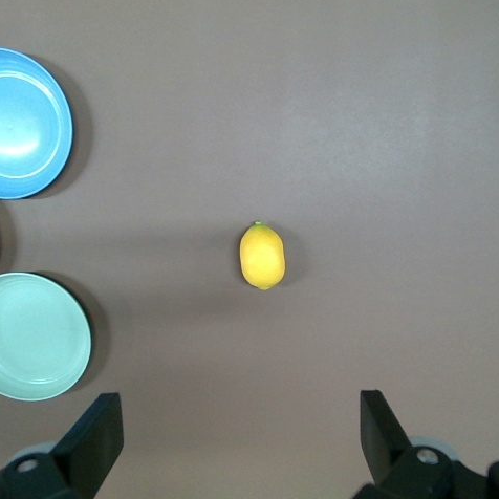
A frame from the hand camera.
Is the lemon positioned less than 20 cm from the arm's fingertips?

nope

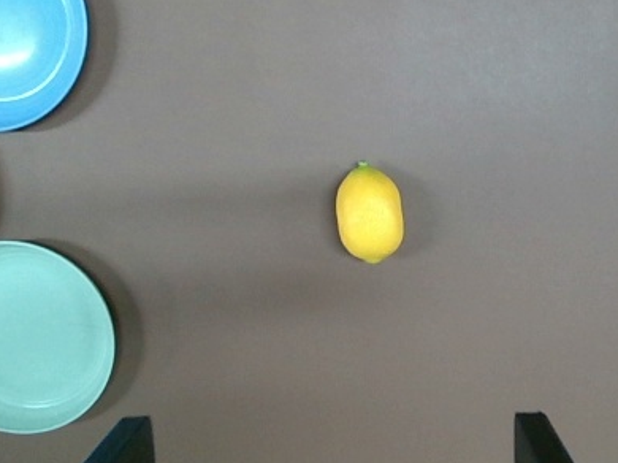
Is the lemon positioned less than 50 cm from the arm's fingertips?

yep

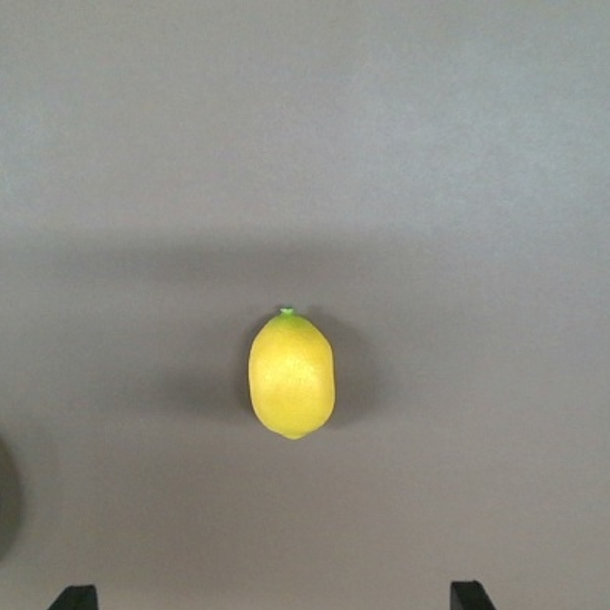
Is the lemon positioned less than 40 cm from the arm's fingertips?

yep

